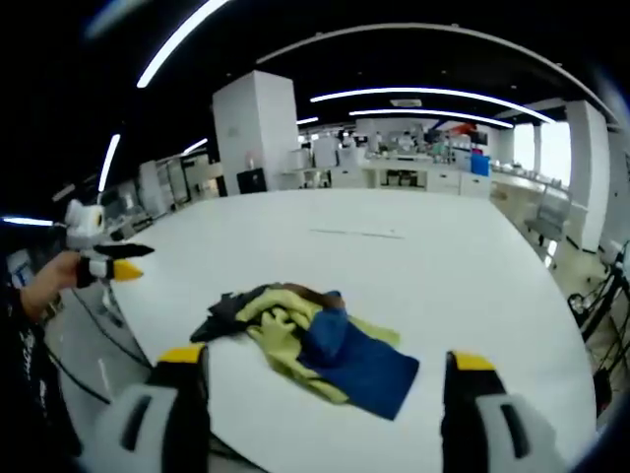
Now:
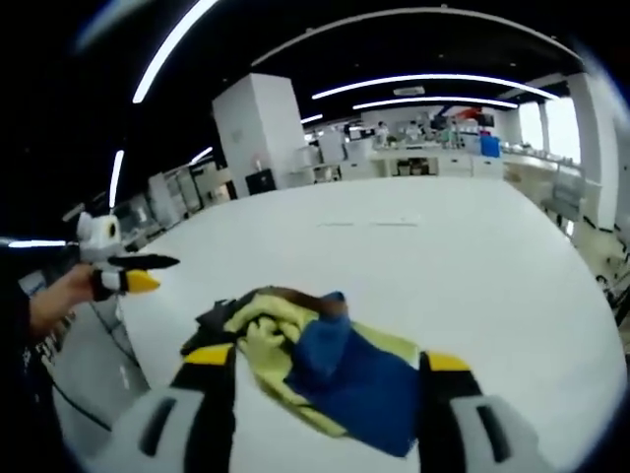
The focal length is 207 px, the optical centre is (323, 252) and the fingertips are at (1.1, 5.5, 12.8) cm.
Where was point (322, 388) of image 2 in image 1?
[328, 365]
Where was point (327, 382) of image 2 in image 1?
[331, 361]
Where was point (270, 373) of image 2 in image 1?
[283, 354]
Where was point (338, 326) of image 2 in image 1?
[338, 318]
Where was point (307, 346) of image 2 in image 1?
[317, 331]
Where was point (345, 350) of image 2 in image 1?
[345, 336]
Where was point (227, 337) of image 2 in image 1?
[237, 326]
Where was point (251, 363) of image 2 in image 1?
[263, 346]
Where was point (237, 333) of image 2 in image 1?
[248, 322]
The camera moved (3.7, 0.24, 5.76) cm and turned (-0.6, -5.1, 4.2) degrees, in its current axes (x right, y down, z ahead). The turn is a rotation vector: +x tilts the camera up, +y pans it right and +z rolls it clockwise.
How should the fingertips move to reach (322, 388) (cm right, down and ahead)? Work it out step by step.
Same point in image 1: (328, 365)
Lens distortion: large, but it has little effect on this depth
Without the rotation = (328, 365) rotated by (0.6, 5.1, -4.2) degrees = (355, 362)
Shift in x = 355 - 322 = 33 px
Pixels from centre = 355 - 323 = 32 px
Depth = (focal length * move right - pixels from centre * move ahead) / shift = (207 * 3.7 - 32 * 5.76) / 33 = (765.9 - 184.32) / 33 = 581.58 / 33 = 17.6 cm
Right of the camera ~ -0.1 cm
Down from the camera ~ 13.6 cm
Offset = (right, down, depth) - fingertips = (-0.1, 13.6, 17.6) - (1.1, 5.5, 12.8) = (-1.2, 8.1, 4.8) cm
If I closed now, would that point be between the fingertips? no
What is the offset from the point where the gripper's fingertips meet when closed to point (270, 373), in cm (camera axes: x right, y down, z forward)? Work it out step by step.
Same point in image 1: (283, 354)
Lens distortion: too large to triangulate
Depth by eye ~ 20.1 cm
Right of the camera ~ -6.1 cm
Down from the camera ~ 13.8 cm
Offset = (right, down, depth) - fingertips = (-6.1, 13.8, 20.1) - (1.1, 5.5, 12.8) = (-7.2, 8.3, 7.3) cm
If I closed now, would that point be between the fingertips? no
